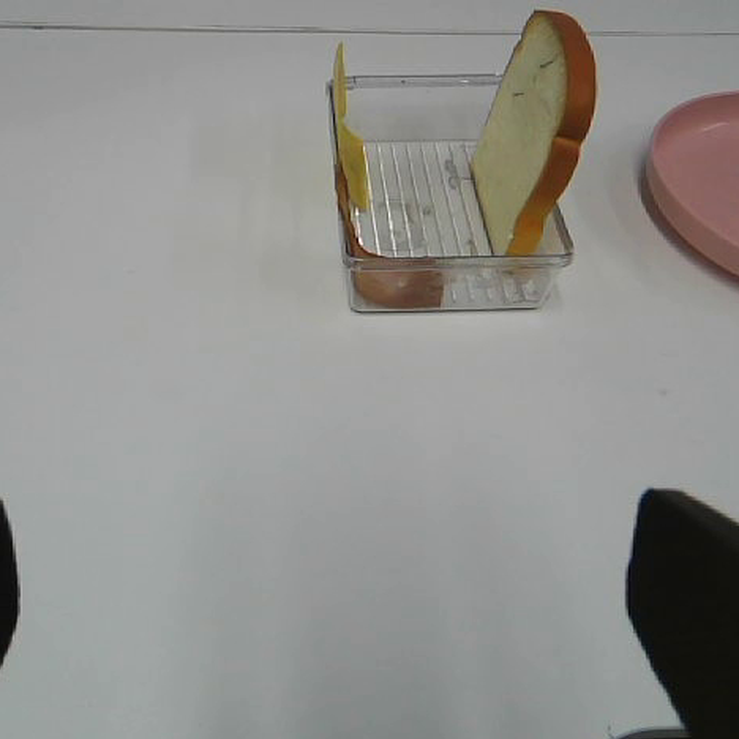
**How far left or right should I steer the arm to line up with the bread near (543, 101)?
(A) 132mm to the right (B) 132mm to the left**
(A) 132mm to the right

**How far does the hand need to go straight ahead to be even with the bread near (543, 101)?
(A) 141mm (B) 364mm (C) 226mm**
(B) 364mm

